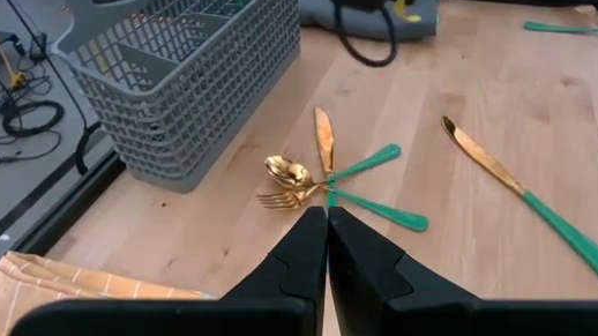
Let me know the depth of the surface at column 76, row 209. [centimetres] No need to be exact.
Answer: About 39 cm from the camera.
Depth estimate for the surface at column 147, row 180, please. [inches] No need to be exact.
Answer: Maybe 16 in.
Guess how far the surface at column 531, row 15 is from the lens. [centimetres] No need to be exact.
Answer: It's 59 cm away.
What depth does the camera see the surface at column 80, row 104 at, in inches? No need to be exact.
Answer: About 80 in.
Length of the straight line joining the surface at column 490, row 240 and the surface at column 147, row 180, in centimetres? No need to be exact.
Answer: Around 35 cm.
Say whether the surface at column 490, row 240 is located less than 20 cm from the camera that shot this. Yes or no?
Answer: no
